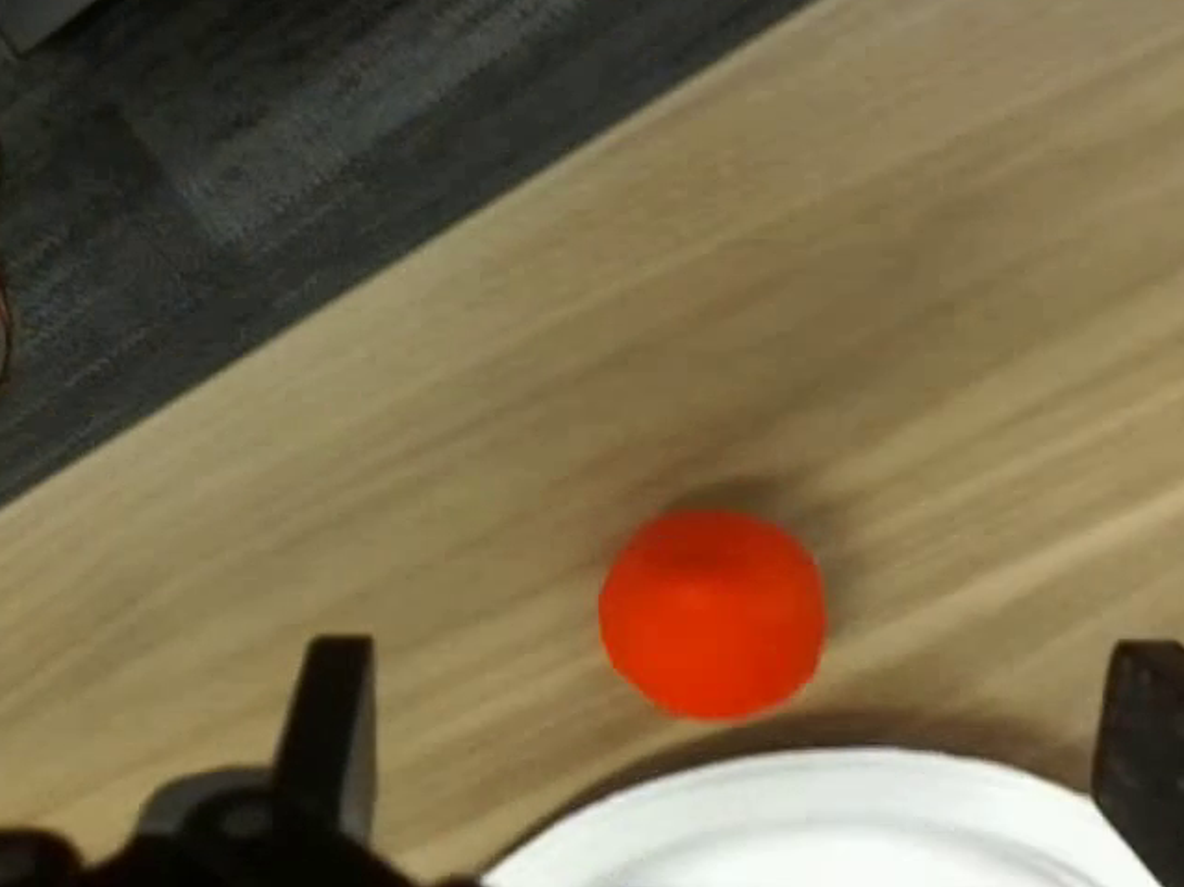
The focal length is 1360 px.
which direction does the white plate at (805, 845) have to move sideways to be centered in the pic?
Answer: Left
Compared with the red ball, is the white plate at (805, 845) down or up in the picture?
Answer: Down
Is the red ball too wide to fit between the fingers when they open to 30mm? Write 1 for yes and 0 for no.
Answer: 1
